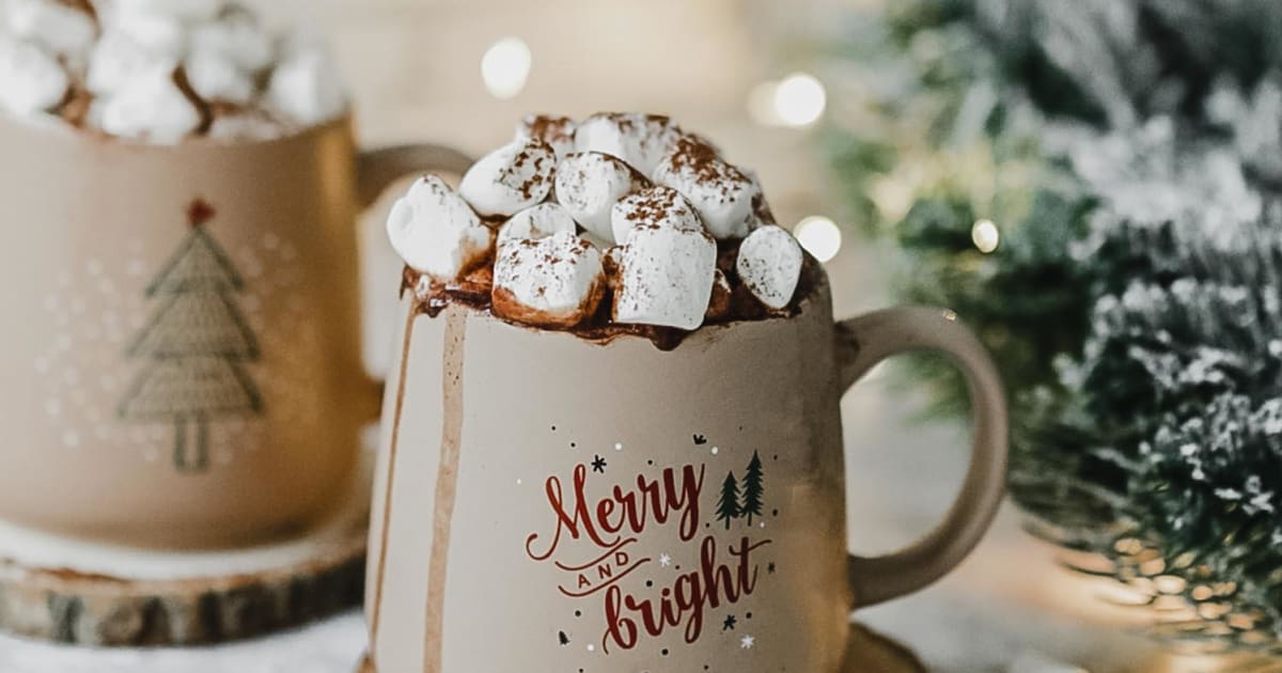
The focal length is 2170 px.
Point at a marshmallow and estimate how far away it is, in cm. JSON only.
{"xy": [547, 281], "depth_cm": 39.4}
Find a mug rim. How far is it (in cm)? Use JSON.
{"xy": [628, 338], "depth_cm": 39.7}
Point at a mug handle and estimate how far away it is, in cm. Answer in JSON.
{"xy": [983, 450], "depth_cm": 45.2}
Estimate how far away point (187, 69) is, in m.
0.48
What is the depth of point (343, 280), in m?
0.50
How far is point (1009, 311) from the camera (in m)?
0.57
